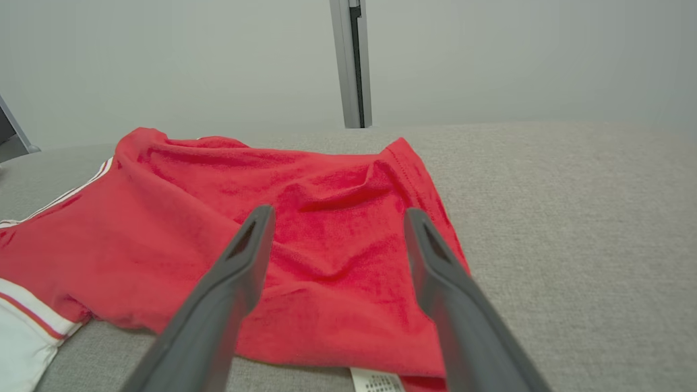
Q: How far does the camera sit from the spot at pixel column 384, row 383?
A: The distance from the camera to the spot at pixel column 384, row 383 is 16 cm.
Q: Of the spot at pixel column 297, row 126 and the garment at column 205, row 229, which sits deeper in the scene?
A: Looking at the spot at pixel column 297, row 126 and the garment at column 205, row 229, the one further back is the spot at pixel column 297, row 126.
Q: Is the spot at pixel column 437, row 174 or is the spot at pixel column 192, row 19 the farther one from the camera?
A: Between the spot at pixel column 437, row 174 and the spot at pixel column 192, row 19, the more distant from the lens is the spot at pixel column 192, row 19.
